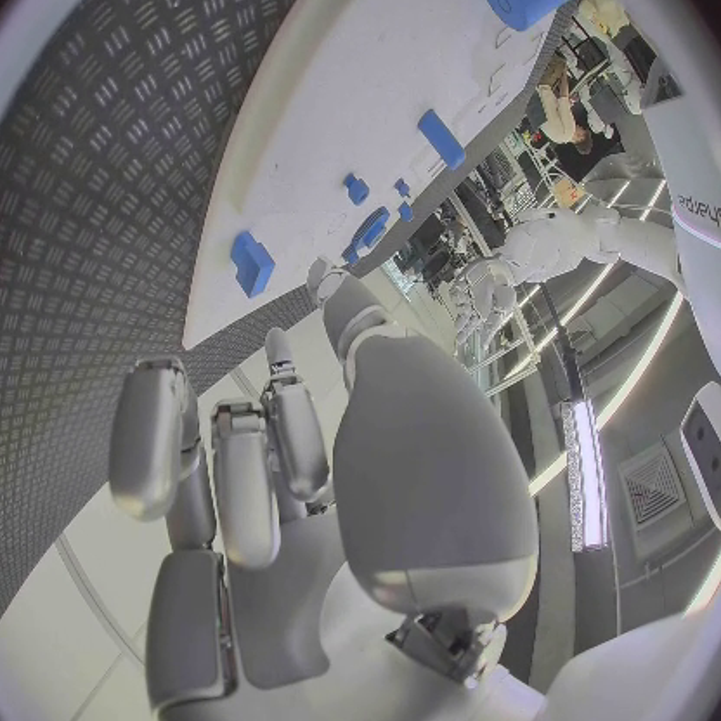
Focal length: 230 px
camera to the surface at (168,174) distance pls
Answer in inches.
~2.4 inches
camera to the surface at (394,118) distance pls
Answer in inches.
~4.4 inches
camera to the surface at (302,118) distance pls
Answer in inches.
~2.8 inches
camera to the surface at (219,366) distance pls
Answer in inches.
~10.6 inches
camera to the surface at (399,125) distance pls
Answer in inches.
~4.9 inches
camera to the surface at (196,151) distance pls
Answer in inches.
~2.5 inches
